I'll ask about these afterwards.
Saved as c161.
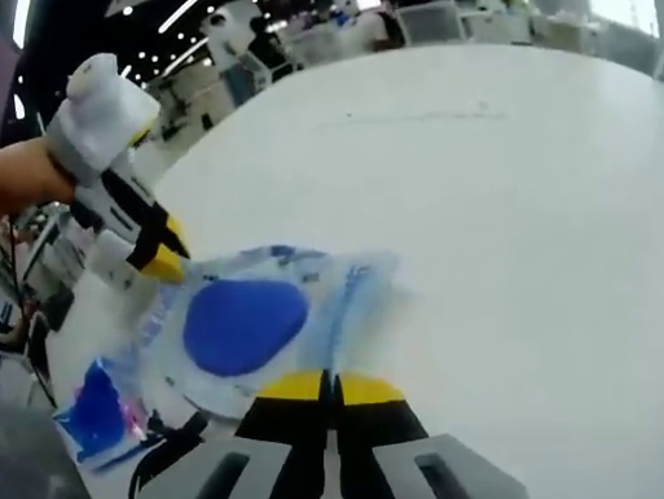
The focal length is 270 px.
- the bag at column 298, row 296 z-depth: 16.6 cm
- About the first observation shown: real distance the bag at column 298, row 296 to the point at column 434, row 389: 9.6 cm
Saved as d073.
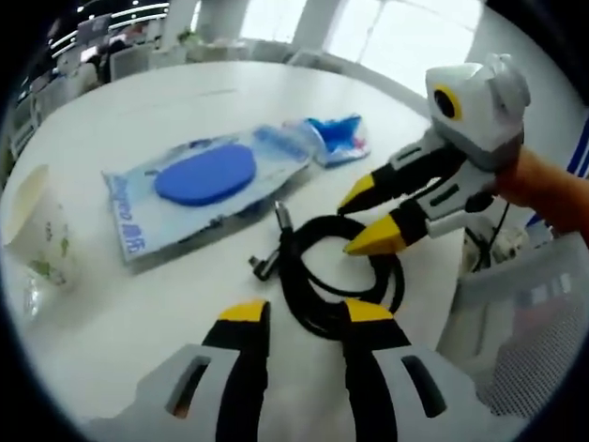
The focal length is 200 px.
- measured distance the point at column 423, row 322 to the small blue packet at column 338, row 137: 26.8 cm
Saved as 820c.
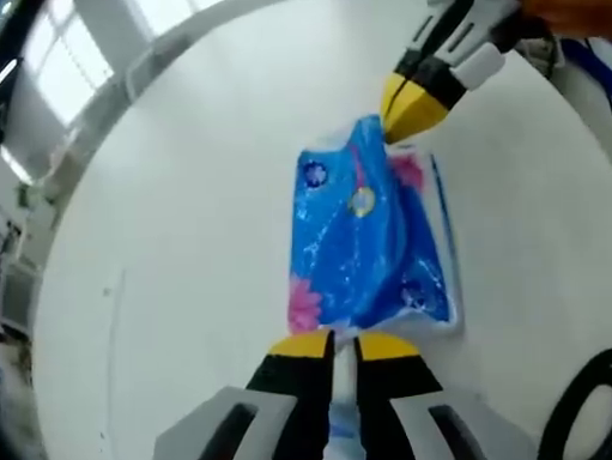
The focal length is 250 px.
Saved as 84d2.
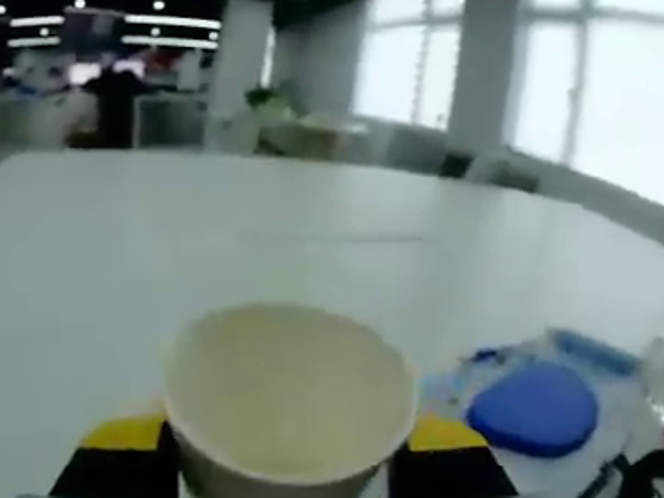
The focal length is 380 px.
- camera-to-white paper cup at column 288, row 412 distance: 10.5 cm
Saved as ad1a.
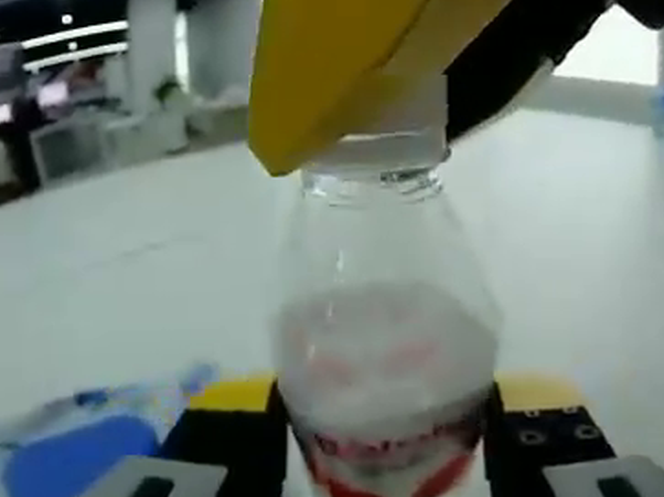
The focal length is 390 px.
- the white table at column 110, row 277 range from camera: 37.1 cm
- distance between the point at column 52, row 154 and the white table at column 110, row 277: 181.7 cm
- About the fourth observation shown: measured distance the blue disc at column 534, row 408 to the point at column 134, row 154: 91.4 cm
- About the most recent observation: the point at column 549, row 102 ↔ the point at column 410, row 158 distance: 237.3 cm
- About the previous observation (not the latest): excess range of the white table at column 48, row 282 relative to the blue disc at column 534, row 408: 4.2 cm
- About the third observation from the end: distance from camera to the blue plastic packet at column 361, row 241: 14.2 cm
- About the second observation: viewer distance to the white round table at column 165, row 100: 29.5 cm
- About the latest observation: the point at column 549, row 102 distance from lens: 190.4 cm
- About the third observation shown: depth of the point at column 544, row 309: 10.1 cm
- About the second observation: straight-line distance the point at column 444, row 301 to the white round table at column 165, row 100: 56.2 cm
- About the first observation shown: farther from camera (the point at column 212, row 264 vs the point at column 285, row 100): The point at column 285, row 100
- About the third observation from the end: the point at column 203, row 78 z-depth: 50.7 cm
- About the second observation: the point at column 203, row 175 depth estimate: 16.7 cm
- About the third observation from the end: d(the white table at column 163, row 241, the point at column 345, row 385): 22.5 cm
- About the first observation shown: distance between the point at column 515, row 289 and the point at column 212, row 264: 23.1 cm
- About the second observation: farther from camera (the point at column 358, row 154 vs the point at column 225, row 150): The point at column 358, row 154
